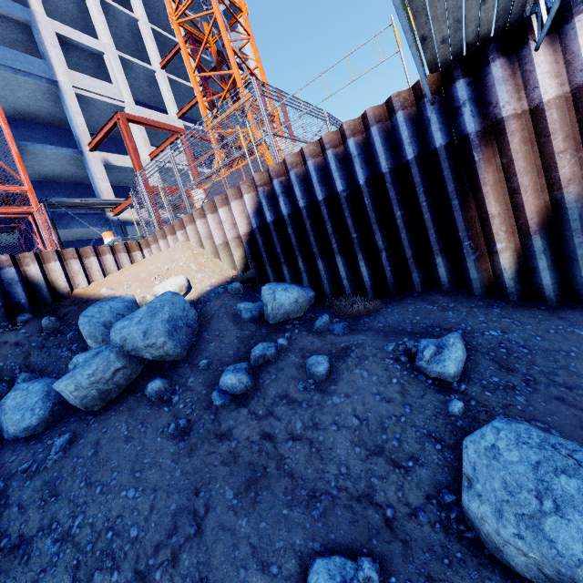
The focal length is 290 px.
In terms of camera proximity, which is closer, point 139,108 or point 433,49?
point 433,49

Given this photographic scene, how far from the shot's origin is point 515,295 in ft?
17.2

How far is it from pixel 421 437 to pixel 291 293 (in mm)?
3260

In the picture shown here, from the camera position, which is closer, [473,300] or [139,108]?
[473,300]

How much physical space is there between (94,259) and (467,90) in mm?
10338

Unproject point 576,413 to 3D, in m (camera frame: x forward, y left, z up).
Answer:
(3.40, -3.32, -1.42)

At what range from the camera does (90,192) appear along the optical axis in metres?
21.0

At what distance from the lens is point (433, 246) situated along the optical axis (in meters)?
5.71

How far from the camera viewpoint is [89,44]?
19.0 metres

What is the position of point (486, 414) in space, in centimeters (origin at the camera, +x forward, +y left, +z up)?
(337, -226, -142)

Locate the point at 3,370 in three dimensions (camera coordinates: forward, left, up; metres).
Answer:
(6.30, 6.23, -1.70)

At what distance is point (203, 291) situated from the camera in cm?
744

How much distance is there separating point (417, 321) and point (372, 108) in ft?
13.7

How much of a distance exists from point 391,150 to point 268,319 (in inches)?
163

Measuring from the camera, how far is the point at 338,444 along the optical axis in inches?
138

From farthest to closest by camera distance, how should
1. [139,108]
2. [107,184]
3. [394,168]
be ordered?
[139,108] → [107,184] → [394,168]

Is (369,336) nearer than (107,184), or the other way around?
(369,336)

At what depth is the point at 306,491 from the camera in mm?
3189

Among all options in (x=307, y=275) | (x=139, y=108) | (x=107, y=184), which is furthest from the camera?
(x=139, y=108)

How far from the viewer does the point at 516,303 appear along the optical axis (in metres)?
5.15

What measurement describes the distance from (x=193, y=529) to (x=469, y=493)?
2754 millimetres

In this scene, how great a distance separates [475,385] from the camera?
363 cm

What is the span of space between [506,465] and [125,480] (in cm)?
409
